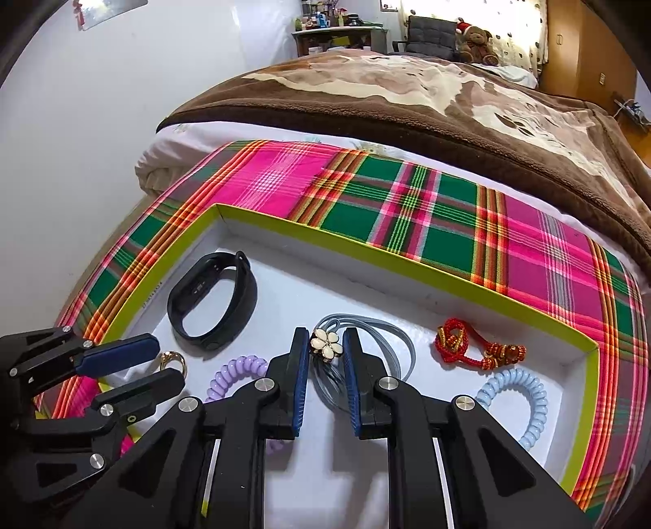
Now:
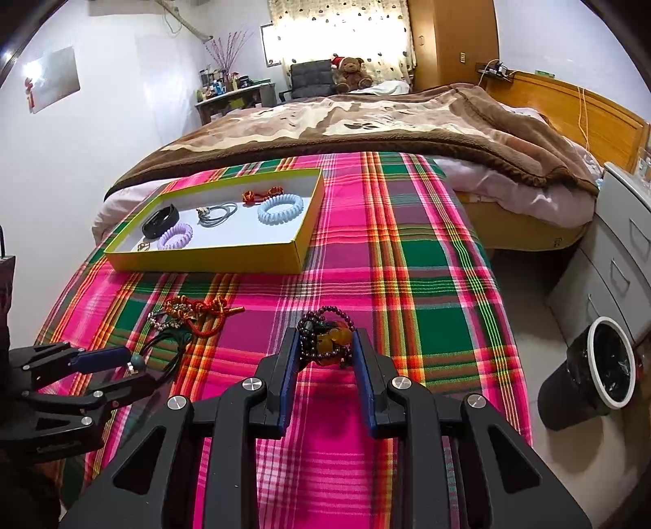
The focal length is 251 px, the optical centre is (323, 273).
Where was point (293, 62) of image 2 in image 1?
[412, 13]
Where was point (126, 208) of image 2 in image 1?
[179, 154]
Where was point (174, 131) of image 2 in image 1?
[262, 58]
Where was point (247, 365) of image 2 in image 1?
out of view
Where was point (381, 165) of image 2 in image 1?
[614, 300]
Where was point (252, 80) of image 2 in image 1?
[362, 20]
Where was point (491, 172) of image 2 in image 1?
[648, 288]
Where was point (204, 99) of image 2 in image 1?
[303, 28]
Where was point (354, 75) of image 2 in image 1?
[479, 48]
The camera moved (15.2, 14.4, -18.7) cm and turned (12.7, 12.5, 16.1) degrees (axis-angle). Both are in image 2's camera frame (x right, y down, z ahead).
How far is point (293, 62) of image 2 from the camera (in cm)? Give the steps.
Match in image 1: (412, 13)
Lens distortion: too large to triangulate
Depth by eye ~ 190.2 cm
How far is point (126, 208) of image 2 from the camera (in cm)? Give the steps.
Match in image 1: (179, 154)
Lens distortion: too large to triangulate
Depth by eye ~ 58.5 cm
